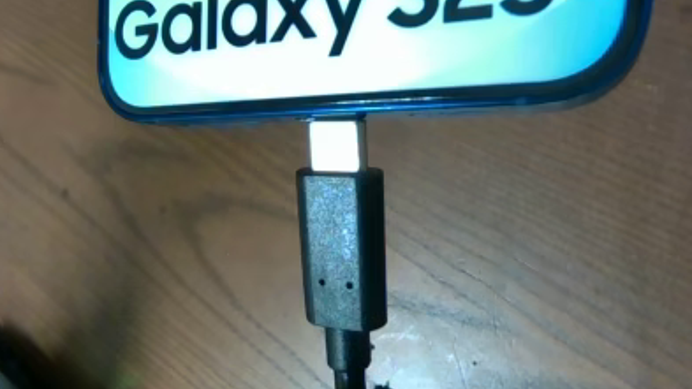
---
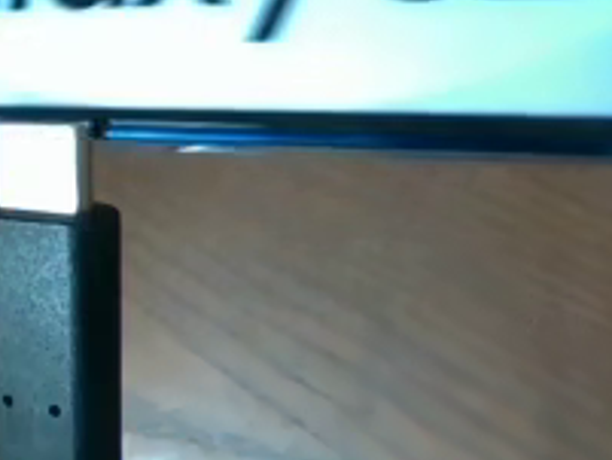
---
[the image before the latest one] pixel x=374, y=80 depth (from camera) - 73 mm.
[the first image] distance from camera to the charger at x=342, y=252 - 84 mm.
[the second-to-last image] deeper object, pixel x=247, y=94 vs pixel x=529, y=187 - Pixel x=529, y=187.
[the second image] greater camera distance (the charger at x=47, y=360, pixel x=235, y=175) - Pixel x=235, y=175.
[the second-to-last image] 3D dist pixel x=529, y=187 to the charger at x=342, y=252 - 215 mm.
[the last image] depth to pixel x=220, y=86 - 71 mm.
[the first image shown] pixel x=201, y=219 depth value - 362 mm.
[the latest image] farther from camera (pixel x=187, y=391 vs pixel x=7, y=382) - Pixel x=187, y=391.
